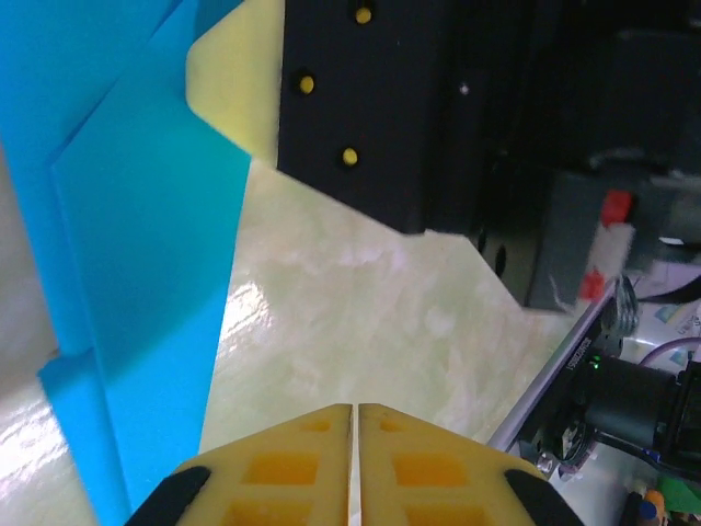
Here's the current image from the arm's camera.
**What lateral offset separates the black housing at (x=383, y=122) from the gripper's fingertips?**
0.5 centimeters right

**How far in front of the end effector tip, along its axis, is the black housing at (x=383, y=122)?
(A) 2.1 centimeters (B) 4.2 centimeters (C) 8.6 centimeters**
A

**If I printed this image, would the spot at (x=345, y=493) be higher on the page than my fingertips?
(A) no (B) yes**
A

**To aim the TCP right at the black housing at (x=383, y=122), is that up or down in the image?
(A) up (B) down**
A

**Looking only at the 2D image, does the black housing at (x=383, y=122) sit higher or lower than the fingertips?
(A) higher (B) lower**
A

